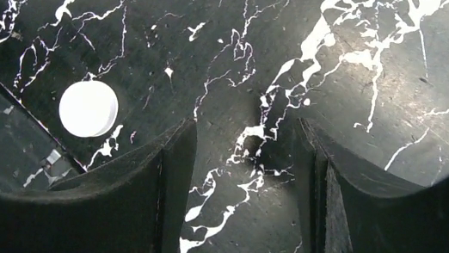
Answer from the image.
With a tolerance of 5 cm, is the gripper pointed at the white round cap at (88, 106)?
no

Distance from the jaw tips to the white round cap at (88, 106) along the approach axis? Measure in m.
0.060 m

